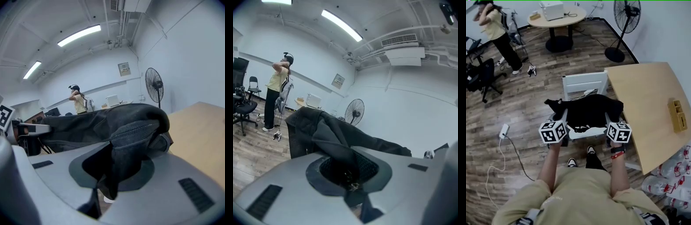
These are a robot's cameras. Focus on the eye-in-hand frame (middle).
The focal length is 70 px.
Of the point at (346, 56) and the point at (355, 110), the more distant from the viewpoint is the point at (346, 56).
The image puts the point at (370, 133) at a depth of 1.68 m.
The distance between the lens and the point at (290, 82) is 1.07 m.
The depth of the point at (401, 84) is 1.38 m.
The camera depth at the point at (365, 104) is 2.14 m.
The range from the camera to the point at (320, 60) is 2.17 m.
